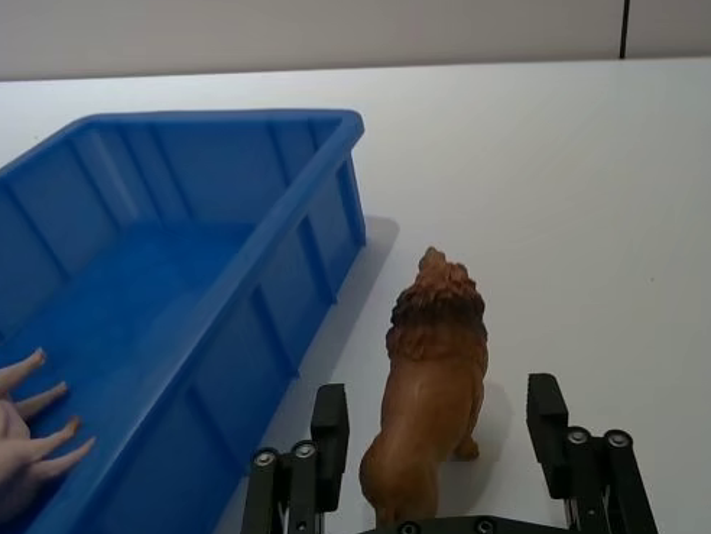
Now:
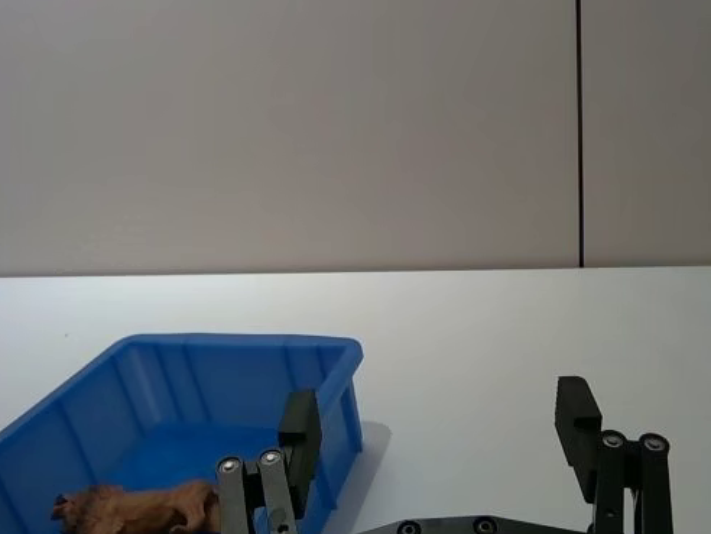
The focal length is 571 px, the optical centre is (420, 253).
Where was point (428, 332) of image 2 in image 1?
[442, 127]
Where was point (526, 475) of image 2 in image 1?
[557, 269]
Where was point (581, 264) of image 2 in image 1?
[623, 54]
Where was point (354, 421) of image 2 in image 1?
[355, 209]
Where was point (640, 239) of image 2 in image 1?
[698, 22]
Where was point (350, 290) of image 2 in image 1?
[353, 87]
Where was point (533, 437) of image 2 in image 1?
[565, 231]
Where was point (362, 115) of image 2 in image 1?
out of view
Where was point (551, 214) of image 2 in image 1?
out of view
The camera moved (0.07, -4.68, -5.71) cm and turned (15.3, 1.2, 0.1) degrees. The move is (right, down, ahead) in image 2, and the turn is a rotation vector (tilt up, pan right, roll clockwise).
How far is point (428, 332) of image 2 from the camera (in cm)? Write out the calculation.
Same point in image 1: (442, 127)
Lens distortion: small
Corrected for the turn = (442, 127) rotated by (-15.3, -1.2, -0.1) degrees = (430, 281)
Shift in y = 281 - 332 = -51 px
Pixels from centre = 281 - 253 = 28 px
Depth = (focal length * move down - pixels from centre * move ahead) / shift = (571 * (-4.68) - 28 * (-5.71)) / (-51) = (-2672.28 - (-159.88)) / (-51) = -2512.4 / (-51) = 49.3 cm
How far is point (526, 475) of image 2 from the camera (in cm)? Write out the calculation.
Same point in image 1: (557, 269)
Lens distortion: small
Corrected for the turn = (557, 269) rotated by (-15.3, -1.2, -0.1) degrees = (550, 426)
Shift in y = 426 - 475 = -49 px
Pixels from centre = 426 - 253 = 173 px
Depth = (focal length * move down - pixels from centre * move ahead) / shift = (571 * (-4.68) - 173 * (-5.71)) / (-49) = (-2672.28 - (-987.83)) / (-49) = -1684.45 / (-49) = 34.4 cm
